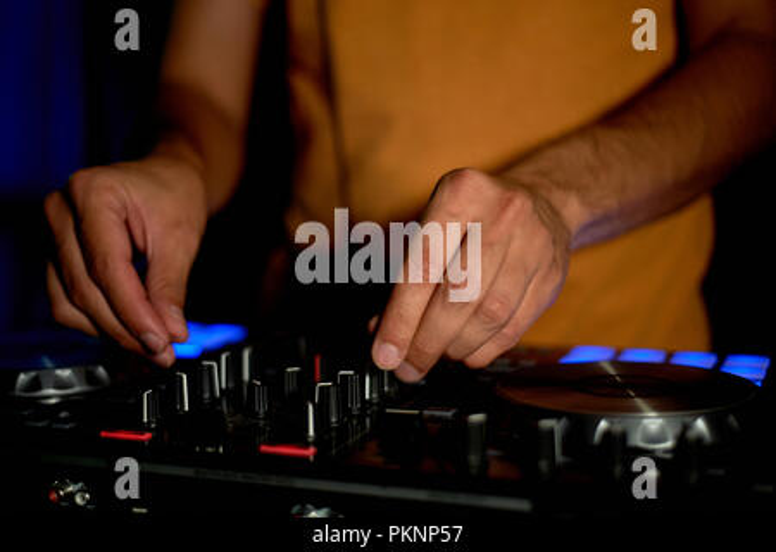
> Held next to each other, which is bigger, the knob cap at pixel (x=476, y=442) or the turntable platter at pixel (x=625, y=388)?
turntable platter
